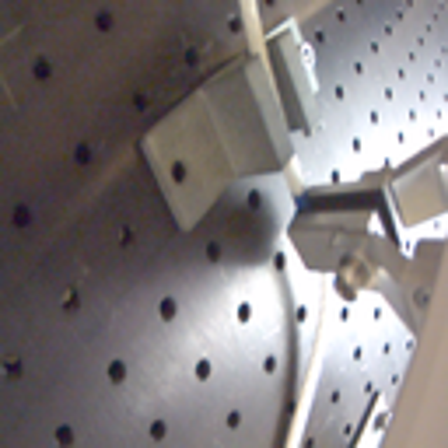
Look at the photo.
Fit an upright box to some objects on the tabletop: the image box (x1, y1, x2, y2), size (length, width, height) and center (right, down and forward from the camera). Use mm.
gray metal bracket: [144, 56, 294, 231]; [34, 29, 29]; [-2, -19, 120] mm

